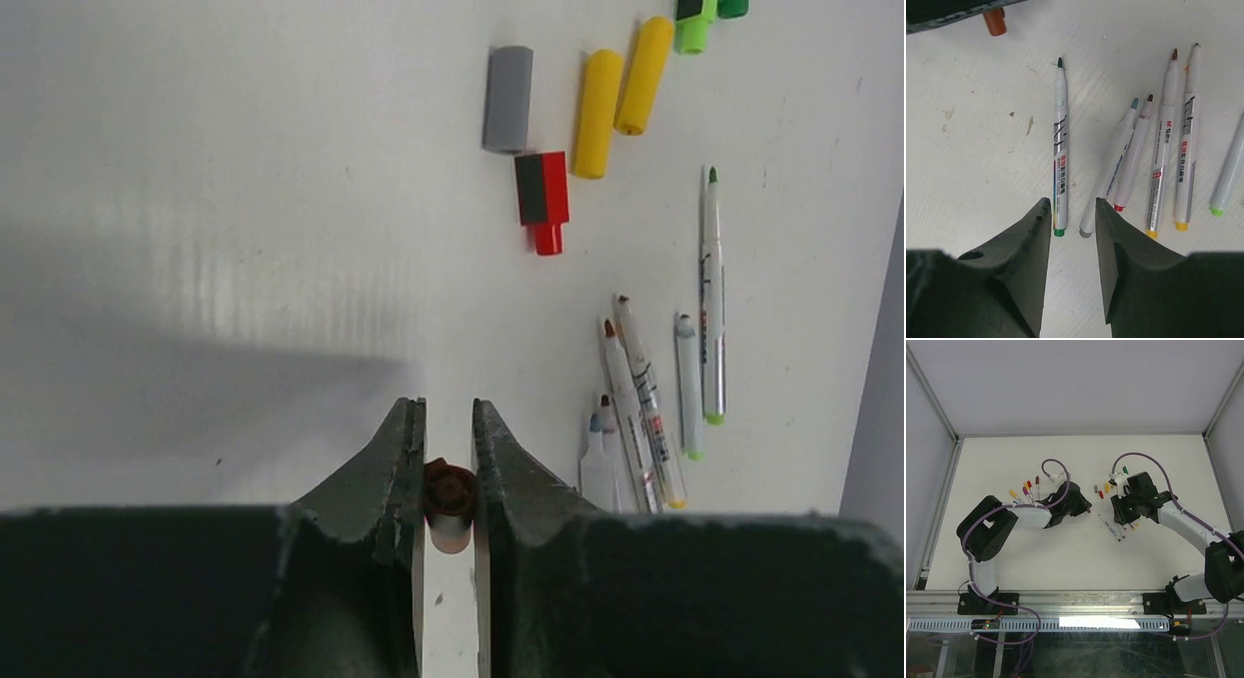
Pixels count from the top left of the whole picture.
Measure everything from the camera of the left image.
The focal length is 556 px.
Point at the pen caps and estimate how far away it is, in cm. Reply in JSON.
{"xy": [598, 113], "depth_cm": 19.4}
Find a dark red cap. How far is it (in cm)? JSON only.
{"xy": [450, 497], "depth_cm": 11.2}
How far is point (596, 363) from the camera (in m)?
0.231
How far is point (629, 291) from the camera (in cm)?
23.7
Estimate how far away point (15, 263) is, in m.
0.105
